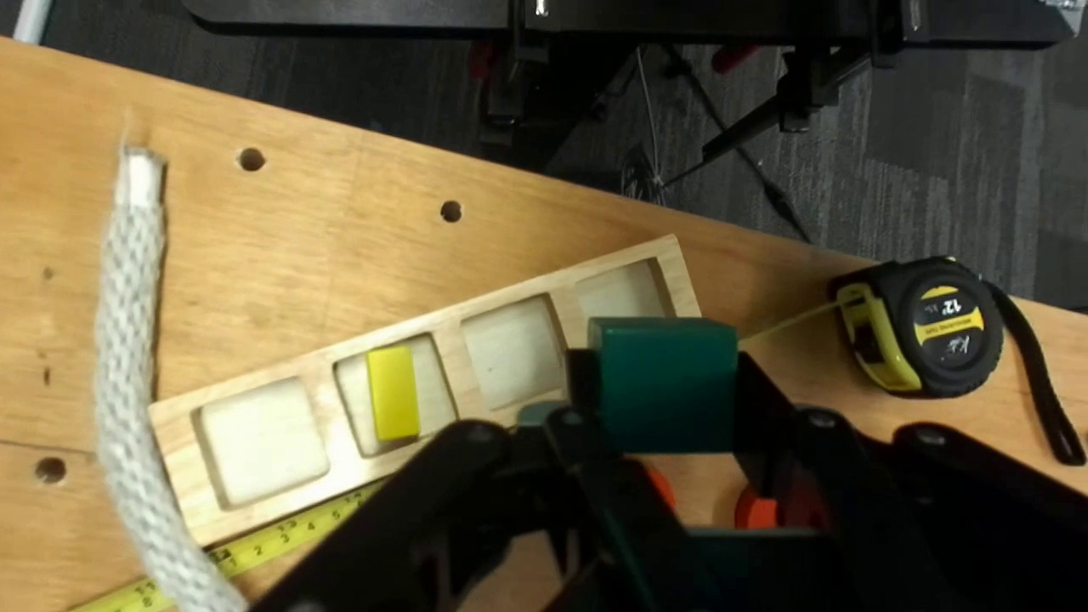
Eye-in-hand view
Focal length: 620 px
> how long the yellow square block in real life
3.3 cm
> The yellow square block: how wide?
1.6 cm
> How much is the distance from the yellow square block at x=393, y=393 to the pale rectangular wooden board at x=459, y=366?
3.2 cm
